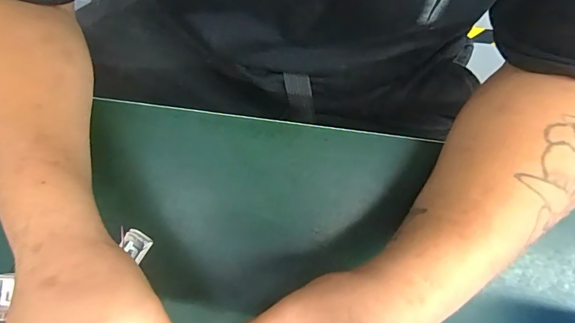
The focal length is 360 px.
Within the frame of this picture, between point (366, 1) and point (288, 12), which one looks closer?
point (366, 1)

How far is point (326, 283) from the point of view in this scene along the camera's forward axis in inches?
8.23

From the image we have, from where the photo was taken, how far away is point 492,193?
23.3cm

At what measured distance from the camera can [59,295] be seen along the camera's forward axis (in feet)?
0.570

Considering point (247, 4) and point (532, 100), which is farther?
point (247, 4)

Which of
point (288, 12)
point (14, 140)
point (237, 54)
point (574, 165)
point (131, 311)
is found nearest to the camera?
point (131, 311)

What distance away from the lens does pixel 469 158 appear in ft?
0.835

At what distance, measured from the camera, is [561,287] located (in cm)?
30.6

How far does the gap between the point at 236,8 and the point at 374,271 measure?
236 mm

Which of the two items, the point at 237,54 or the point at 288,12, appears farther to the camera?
the point at 237,54

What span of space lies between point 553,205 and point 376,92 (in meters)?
0.199

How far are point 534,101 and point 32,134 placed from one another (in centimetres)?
33.1

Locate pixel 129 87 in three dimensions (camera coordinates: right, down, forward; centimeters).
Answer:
(-18.3, -8.6, 40.5)

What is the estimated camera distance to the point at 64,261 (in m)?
0.185

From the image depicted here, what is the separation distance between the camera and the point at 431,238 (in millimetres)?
225

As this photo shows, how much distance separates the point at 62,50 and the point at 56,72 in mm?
24

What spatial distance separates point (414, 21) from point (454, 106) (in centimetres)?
17.6

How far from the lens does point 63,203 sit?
0.205 meters

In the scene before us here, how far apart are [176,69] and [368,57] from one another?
0.707ft

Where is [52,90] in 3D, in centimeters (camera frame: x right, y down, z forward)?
(-16.9, -5.2, 24.8)

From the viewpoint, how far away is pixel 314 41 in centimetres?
32.8

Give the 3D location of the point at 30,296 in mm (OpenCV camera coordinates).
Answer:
(-128, 67, 174)

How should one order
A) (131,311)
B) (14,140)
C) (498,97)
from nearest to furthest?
1. (131,311)
2. (14,140)
3. (498,97)
